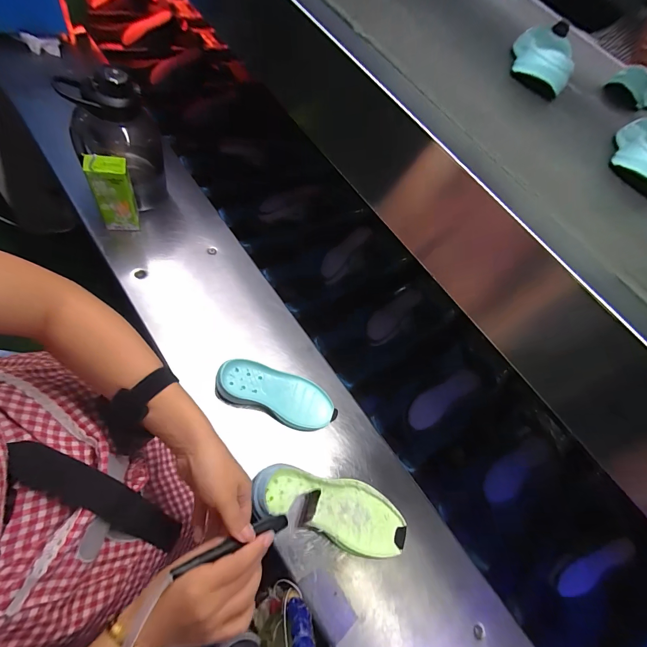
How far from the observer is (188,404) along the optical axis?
1.079 feet

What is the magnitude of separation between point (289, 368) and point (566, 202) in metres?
0.477

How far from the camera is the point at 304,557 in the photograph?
46.0 centimetres

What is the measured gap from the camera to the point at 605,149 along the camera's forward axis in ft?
1.245

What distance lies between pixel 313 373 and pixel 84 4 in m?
1.238

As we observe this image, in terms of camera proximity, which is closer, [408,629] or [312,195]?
[408,629]

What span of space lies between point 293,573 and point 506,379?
25.86 inches

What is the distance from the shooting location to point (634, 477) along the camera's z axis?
2.063 feet

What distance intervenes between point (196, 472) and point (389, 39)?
746mm

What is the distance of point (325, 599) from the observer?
0.440 metres

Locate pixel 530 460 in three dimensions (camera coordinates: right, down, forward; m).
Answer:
(0.419, 0.278, 0.650)

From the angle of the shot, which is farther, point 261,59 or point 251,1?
point 261,59

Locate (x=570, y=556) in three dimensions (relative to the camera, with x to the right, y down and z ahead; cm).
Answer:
(45.9, 43.4, 59.8)

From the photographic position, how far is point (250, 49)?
1.957 feet

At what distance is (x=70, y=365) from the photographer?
0.304 m

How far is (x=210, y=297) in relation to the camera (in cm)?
60.5

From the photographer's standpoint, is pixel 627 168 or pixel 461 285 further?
pixel 461 285

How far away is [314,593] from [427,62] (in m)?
0.768

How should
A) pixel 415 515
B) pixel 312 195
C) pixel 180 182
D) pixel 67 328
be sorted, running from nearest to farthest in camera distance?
pixel 67 328
pixel 415 515
pixel 180 182
pixel 312 195

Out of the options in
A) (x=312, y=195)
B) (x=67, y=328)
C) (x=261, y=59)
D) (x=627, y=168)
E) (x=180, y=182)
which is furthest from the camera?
(x=312, y=195)

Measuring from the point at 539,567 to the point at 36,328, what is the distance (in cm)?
85.2

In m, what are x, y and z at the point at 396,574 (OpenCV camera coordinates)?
(0.110, 0.380, 0.487)

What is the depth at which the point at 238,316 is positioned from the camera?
0.600m
